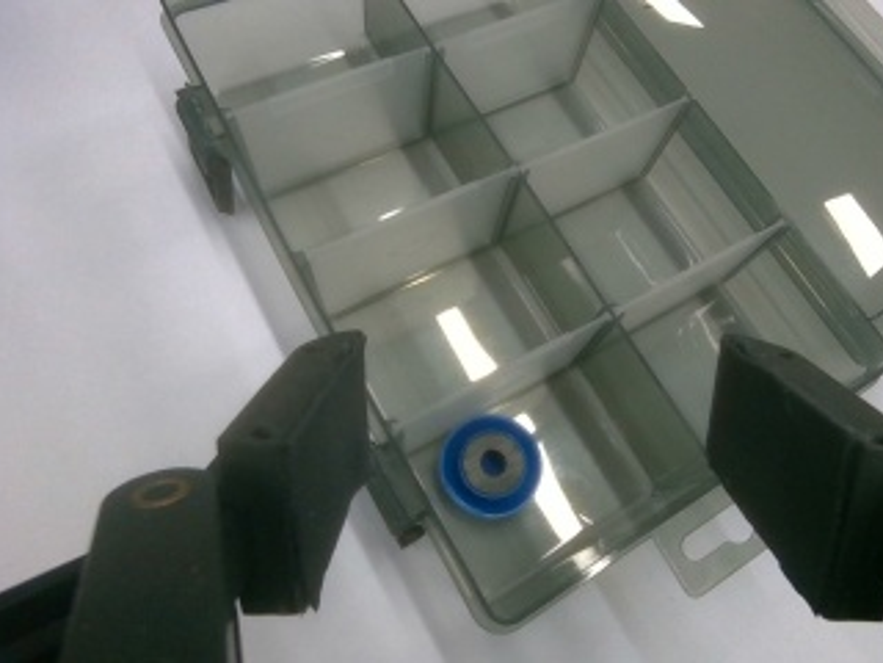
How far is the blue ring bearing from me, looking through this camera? 17.3 centimeters
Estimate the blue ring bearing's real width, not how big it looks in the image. 2.9 centimeters
